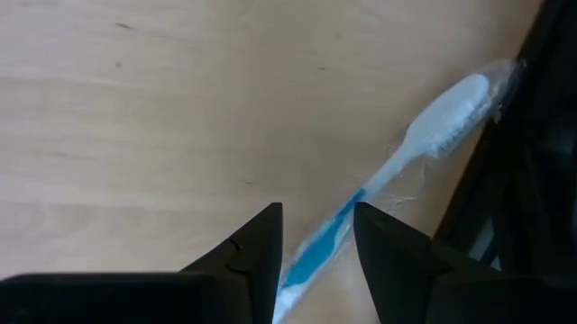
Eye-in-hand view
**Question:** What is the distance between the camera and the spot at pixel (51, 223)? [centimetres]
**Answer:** About 11.8 cm from the camera.

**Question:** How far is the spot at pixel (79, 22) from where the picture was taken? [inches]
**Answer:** Roughly 3.4 in.

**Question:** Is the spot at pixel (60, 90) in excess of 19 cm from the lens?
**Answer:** No

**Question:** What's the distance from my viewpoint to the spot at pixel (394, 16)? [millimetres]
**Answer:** About 95 mm.

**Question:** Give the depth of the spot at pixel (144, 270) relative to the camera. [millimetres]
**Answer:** Somewhere near 136 mm.

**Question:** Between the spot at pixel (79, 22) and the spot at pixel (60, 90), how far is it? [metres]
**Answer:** About 0.023 m, straight-line.

